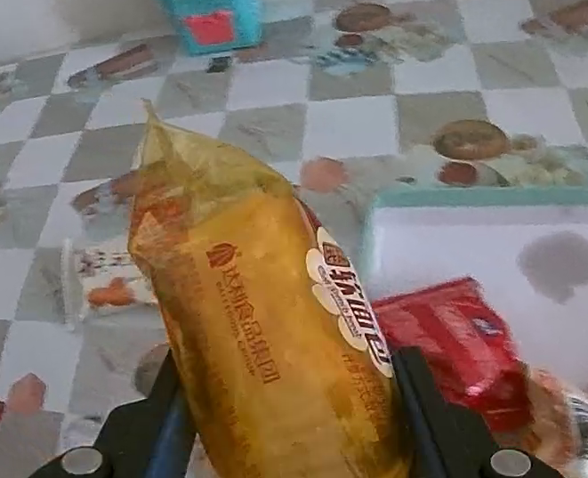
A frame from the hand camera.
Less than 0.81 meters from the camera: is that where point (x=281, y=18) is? yep
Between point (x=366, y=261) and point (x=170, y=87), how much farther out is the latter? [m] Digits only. 0.160
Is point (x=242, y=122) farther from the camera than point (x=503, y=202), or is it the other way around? point (x=242, y=122)
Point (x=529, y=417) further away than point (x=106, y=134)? nope
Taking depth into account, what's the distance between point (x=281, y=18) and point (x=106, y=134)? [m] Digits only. 0.196
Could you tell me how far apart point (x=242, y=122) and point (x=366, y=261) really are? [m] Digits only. 0.172
